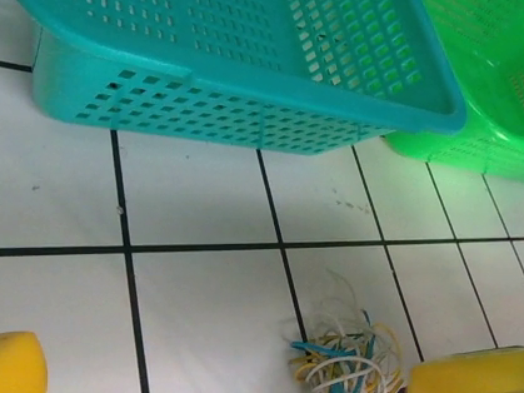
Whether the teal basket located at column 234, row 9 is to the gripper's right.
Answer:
no
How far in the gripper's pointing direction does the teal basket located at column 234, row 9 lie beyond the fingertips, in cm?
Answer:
33.2 cm
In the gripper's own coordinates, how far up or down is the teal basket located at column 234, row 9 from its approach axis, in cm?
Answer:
1.9 cm up
